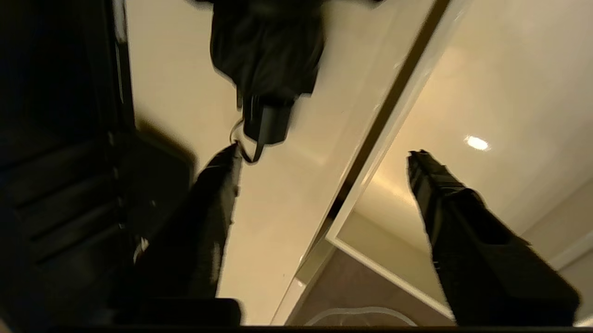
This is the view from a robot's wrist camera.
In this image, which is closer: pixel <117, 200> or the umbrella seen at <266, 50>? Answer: The umbrella seen at <266, 50>.
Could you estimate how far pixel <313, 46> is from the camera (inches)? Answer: 8 in.
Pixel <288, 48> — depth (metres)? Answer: 0.19 m.
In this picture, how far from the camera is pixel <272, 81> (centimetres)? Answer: 20 cm.
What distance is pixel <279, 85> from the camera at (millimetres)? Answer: 207 mm.
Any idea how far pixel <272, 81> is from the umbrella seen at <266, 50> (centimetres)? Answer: 2 cm.
